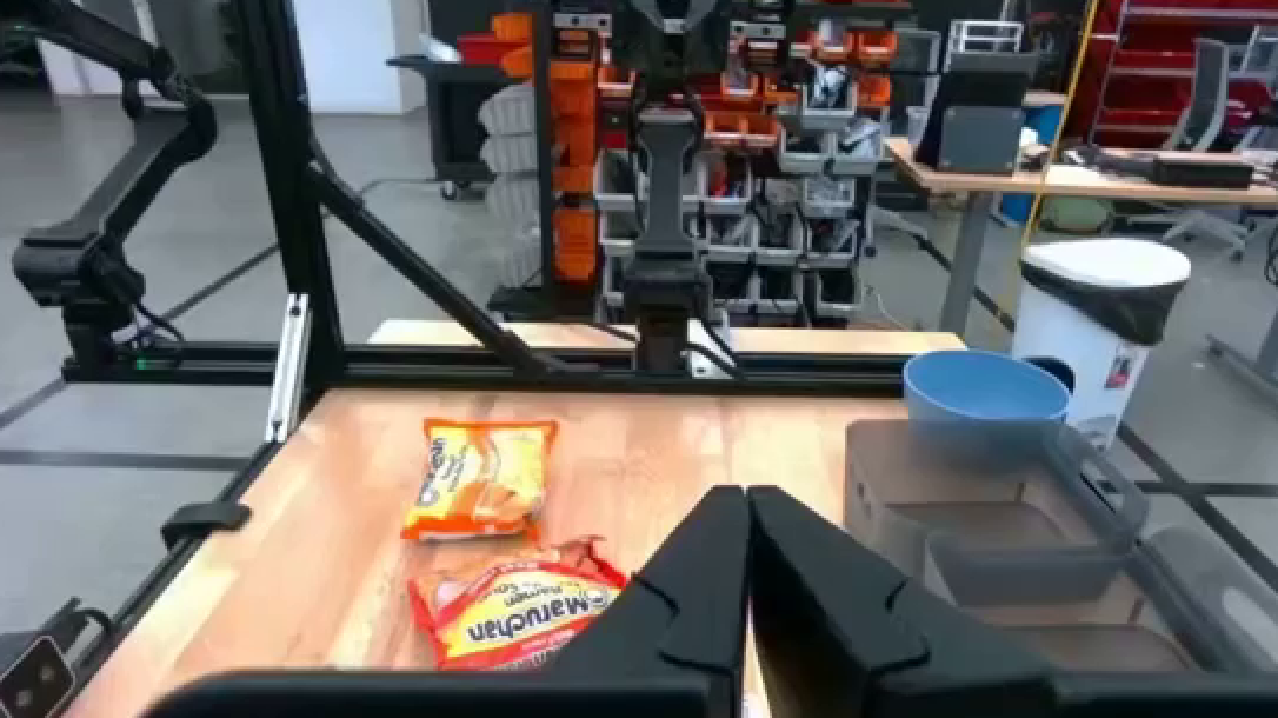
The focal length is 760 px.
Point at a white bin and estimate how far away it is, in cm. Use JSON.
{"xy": [1105, 283], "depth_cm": 201.1}
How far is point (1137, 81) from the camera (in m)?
4.210
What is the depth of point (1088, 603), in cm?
54.0
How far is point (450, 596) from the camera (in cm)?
49.7
